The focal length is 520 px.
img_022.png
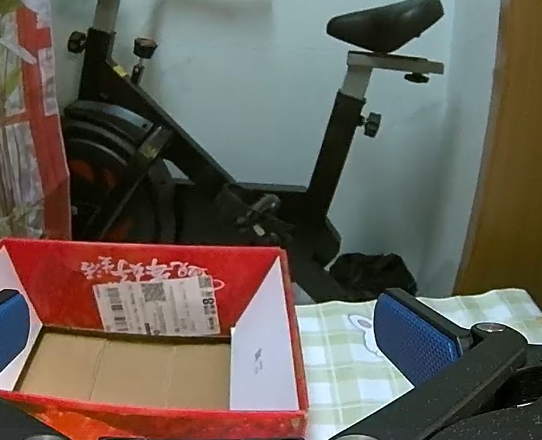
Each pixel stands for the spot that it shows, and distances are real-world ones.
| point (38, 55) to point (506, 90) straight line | 89.1 cm |
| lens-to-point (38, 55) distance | 99.3 cm |
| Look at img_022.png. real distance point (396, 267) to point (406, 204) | 17.7 cm |
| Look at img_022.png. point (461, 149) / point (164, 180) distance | 69.7 cm |
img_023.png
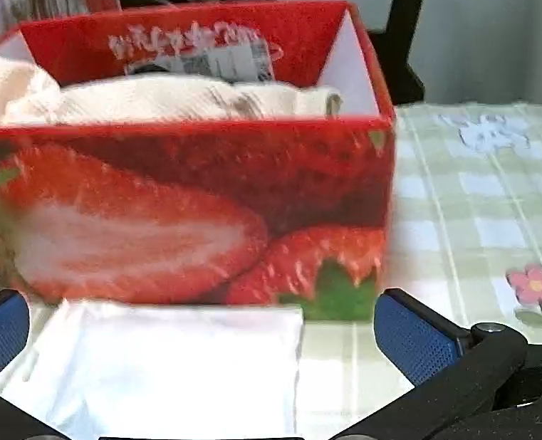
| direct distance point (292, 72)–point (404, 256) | 19.1 cm |
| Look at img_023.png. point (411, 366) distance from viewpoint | 11.7 cm |
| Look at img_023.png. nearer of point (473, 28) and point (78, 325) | Point (78, 325) |
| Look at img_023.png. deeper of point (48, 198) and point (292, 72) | Point (292, 72) |
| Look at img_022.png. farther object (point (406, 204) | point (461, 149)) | Point (406, 204) |
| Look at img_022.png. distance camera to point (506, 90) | 71.2 cm |
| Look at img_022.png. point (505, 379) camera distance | 8.1 cm |
